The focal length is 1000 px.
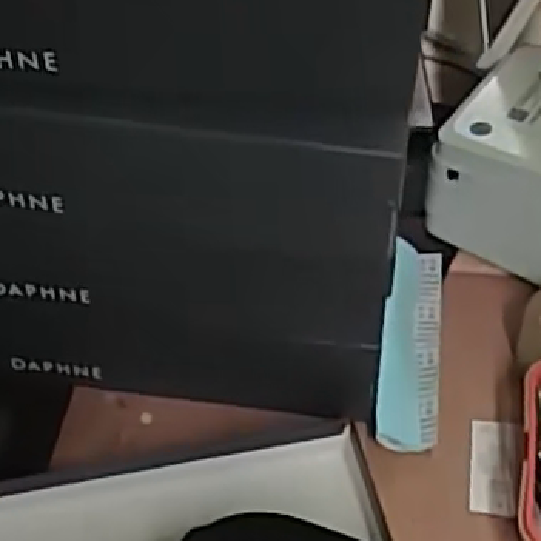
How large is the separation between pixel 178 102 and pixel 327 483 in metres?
0.31

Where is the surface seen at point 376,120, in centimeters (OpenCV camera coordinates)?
(6.0, -8.5, 56.3)

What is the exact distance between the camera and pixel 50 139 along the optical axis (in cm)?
59.2

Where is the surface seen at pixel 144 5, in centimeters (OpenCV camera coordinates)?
(-6.8, -14.3, 53.6)

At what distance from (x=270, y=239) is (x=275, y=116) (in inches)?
3.10

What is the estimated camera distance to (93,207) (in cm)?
62.3

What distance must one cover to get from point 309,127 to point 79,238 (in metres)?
0.18

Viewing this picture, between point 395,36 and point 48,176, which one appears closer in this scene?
point 395,36

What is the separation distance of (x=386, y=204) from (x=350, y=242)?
0.113 ft

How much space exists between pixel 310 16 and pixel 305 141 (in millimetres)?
70

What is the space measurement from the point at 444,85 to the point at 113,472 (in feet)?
2.02

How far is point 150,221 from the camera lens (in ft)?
2.03

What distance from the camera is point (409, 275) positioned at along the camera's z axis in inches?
33.95

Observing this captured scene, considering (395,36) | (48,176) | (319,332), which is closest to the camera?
(395,36)

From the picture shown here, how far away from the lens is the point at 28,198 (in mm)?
627

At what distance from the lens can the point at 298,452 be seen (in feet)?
2.39

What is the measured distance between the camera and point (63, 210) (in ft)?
2.06

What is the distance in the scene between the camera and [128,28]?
54.8 centimetres

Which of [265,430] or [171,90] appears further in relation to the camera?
[265,430]

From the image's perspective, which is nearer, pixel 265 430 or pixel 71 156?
pixel 71 156

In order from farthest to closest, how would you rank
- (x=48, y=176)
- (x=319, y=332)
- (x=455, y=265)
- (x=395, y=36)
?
(x=455, y=265), (x=319, y=332), (x=48, y=176), (x=395, y=36)

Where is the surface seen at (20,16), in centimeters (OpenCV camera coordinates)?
(-13.7, -14.0, 54.7)

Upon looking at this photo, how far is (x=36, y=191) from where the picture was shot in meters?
0.62
